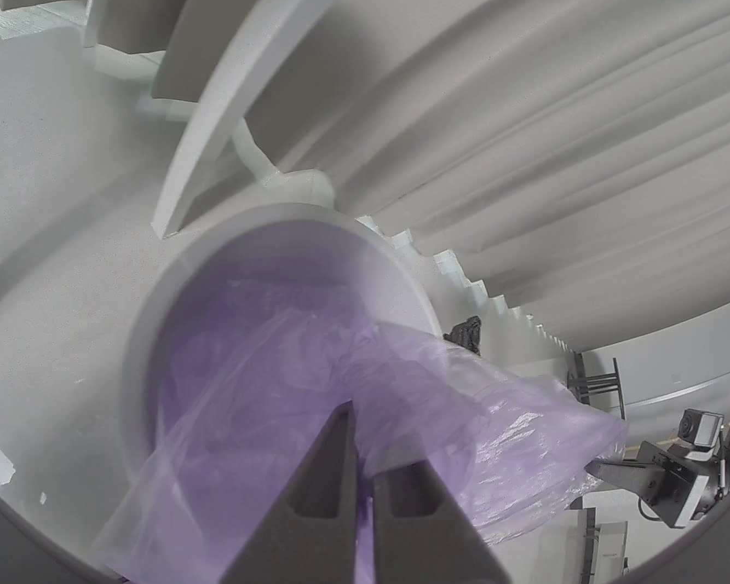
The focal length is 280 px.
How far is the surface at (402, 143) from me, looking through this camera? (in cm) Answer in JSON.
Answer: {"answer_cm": 39.7}
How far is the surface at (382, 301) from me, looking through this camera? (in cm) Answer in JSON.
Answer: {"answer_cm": 23.0}
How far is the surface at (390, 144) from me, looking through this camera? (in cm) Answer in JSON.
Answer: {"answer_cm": 40.4}
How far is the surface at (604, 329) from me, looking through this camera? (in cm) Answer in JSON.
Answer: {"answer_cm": 140.7}
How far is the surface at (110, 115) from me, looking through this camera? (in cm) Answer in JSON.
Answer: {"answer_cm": 26.7}
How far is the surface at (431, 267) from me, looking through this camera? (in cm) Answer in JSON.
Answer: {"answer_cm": 84.4}
